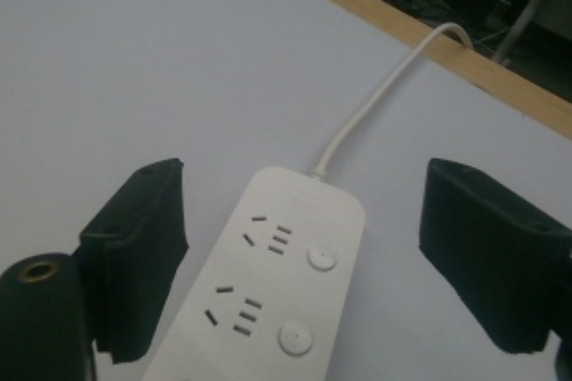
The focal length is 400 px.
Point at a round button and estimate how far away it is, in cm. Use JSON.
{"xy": [295, 335], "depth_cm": 16.9}
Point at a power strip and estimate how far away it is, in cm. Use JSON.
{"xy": [252, 330], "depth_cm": 16.9}
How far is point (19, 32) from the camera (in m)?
0.327
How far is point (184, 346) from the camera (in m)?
0.162
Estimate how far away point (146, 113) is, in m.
0.288
